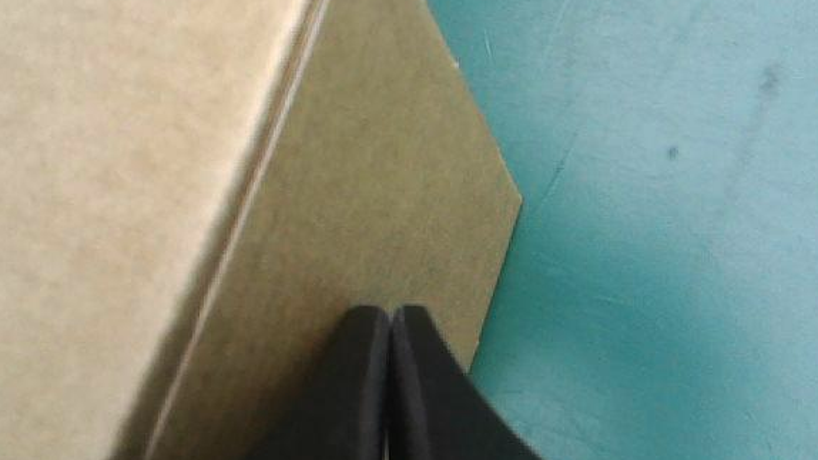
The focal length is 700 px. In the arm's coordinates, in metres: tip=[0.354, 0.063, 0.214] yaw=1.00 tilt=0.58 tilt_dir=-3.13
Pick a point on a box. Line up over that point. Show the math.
Box: at (208, 140)
Where the gripper would land: (513, 306)
Error right in the image ≈ -0.008 m
Error up in the image ≈ 0.031 m
Image right, in the arm's axes = (cos(yaw), sin(yaw)) = (cos(1.00), sin(1.00)) = (0.540, 0.841)
Image up, in the arm's axes = (-sin(yaw), cos(yaw)) = (-0.841, 0.540)
Move = error right · image right + error up · image up = -0.008 · (0.540, 0.841) + 0.031 · (-0.841, 0.540) = (-0.030, 0.010) m
Target = tip + move = (0.354, 0.063) + (-0.030, 0.010) = (0.324, 0.073) m
Distance to move = √((-0.030)² + 0.010²) = 0.032 m
Lined up before the move (within 0.02 m)? 0.032 ≥ 0.02, so no
